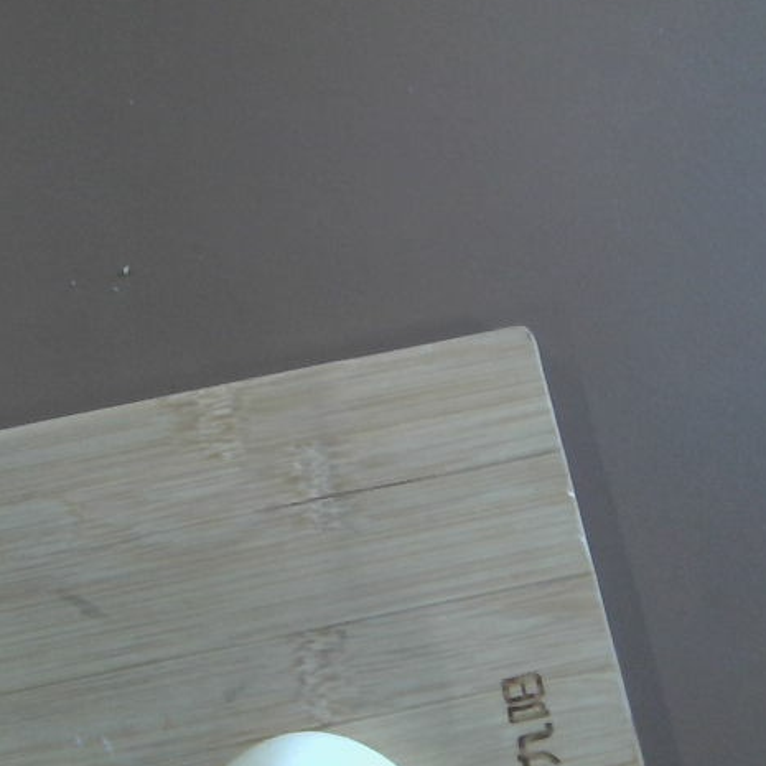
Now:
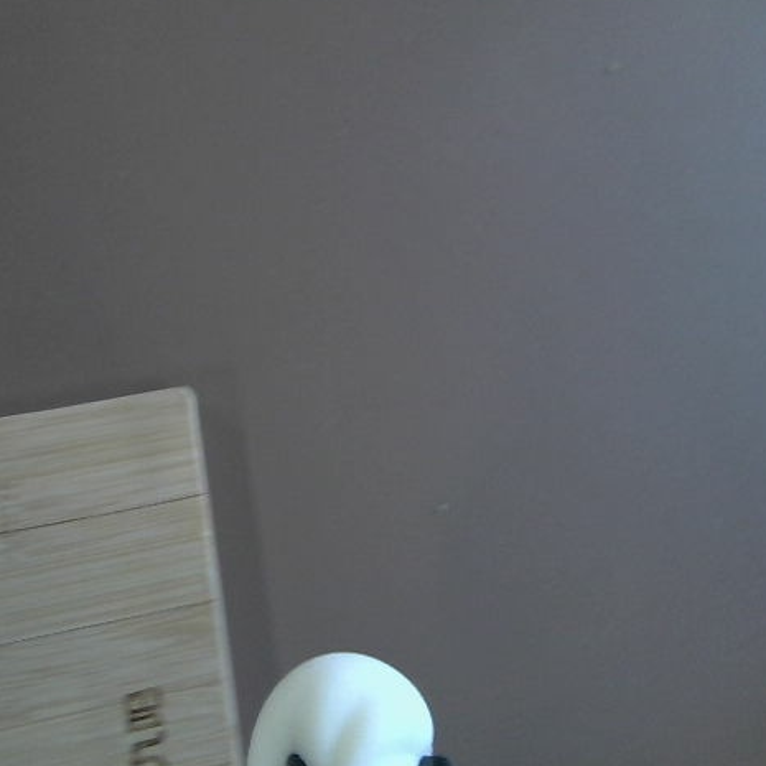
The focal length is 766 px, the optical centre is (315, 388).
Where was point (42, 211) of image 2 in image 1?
[330, 131]
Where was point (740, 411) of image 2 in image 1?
out of view
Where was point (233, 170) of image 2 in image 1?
[543, 68]
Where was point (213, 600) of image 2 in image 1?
[590, 572]
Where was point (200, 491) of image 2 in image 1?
[557, 446]
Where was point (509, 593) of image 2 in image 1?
out of view
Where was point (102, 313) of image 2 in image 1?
[409, 243]
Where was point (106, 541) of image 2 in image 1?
[457, 501]
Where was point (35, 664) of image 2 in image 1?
[390, 646]
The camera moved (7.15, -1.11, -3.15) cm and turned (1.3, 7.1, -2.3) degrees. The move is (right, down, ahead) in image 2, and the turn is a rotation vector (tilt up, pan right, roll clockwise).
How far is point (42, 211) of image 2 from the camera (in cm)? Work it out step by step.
Match in image 1: (330, 131)
Lens distortion: small
Corrected for the turn = (330, 131) rotated by (-1.3, -7.1, 2.3) degrees = (245, 148)
Shift in x = 245 - 42 = 203 px
Pixels from centre = 245 - 315 = -70 px
Depth = (focal length · move right - pixels from centre · move ahead) / shift = (766 · 7.15 - (-70) · (-3.15)) / 203 = (5476.9 - 220.5) / 203 = 5256.4 / 203 = 25.9 cm
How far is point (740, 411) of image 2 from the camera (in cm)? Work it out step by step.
Match in image 1: out of view, so can't triangulate
Depth by eye ≈ 27.3 cm
